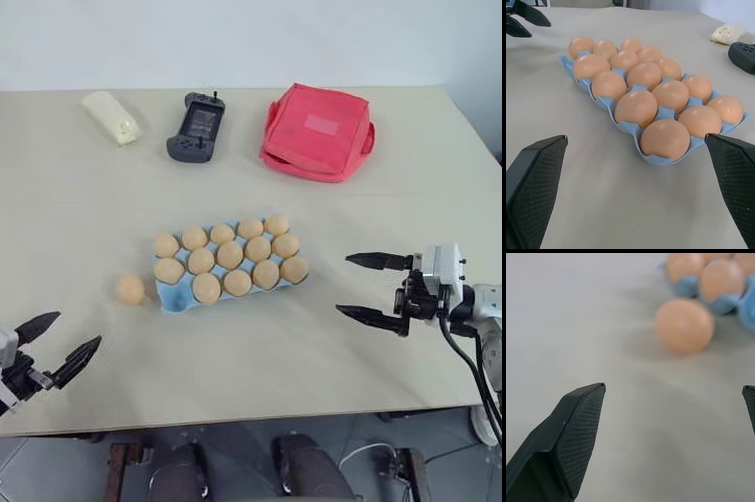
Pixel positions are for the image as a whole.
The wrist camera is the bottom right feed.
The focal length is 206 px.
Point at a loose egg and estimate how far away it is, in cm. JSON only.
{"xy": [685, 324], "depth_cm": 14.5}
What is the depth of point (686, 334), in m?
0.146
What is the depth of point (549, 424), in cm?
6.3
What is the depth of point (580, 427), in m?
0.071
